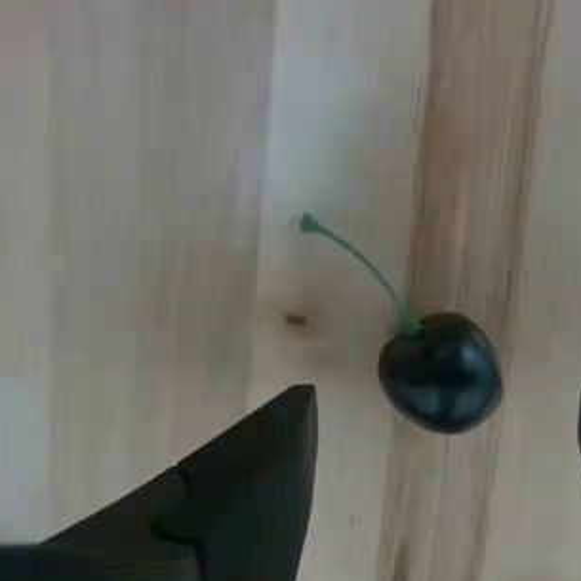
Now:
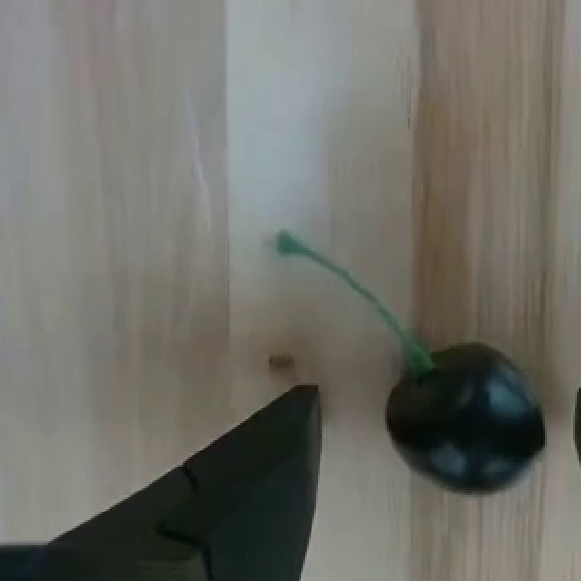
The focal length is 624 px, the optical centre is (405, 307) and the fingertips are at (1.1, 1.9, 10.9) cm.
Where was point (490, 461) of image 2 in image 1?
[459, 407]
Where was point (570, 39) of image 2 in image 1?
[548, 79]
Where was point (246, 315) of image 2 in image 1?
[270, 279]
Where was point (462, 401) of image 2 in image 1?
[441, 356]
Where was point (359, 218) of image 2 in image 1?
[369, 203]
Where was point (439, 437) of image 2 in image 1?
[419, 384]
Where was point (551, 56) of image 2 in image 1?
[532, 91]
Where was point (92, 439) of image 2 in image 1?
[133, 374]
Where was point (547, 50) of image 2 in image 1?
[529, 86]
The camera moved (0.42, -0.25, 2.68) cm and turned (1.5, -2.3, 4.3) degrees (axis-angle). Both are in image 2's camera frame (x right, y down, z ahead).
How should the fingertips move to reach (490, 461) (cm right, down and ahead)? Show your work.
Same point in image 1: (459, 407)
Lens distortion: small
Corrected for the turn = (459, 407) rotated by (-1.5, 2.3, -4.3) degrees = (493, 419)
Shift in y = 419 - 461 = -42 px
Pixels from centre = 419 - 307 = 112 px
Depth = (focal length * move down - pixels from centre * move ahead) / shift = (624 * (-0.25) - 112 * 2.68) / (-42) = (-156 - 300.16) / (-42) = -456.16 / (-42) = 10.9 cm
Right of the camera = (x - centre x) * depth / focal length = (490 - 405) * 10.9 / 624 = 1.5 cm
Down from the camera = (y - centre y) * depth / focal length = (461 - 307) * 10.9 / 624 = 2.7 cm
From the fingertips = (right, down, depth) - fingertips = (1.5, 2.7, 10.9) - (1.1, 1.9, 10.9) = (0.4, 0.8, 0.0) cm
Is that point where the fingertips would close? yes
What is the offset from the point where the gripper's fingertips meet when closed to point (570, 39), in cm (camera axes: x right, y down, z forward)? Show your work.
Same point in image 1: (548, 79)
Lens distortion: small
Corrected for the turn = (548, 79) rotated by (-1.5, 2.3, -4.3) degrees = (556, 84)
Shift in y = 84 - 39 = 45 px
Pixels from centre = 84 - 307 = -223 px
Depth = (focal length * move down - pixels from centre * move ahead) / shift = (624 * (-0.25) - (-223) * 2.68) / 45 = (-156 - (-597.64)) / 45 = 441.64 / 45 = 9.8 cm
Right of the camera = (x - centre x) * depth / focal length = (570 - 405) * 9.8 / 624 = 2.6 cm
Down from the camera = (y - centre y) * depth / focal length = (39 - 307) * 9.8 / 624 = -4.2 cm
From the fingertips = (right, down, depth) - fingertips = (2.6, -4.2, 9.8) - (1.1, 1.9, 10.9) = (1.5, -6.1, -1.1) cm
Is that point where the fingertips would close? no
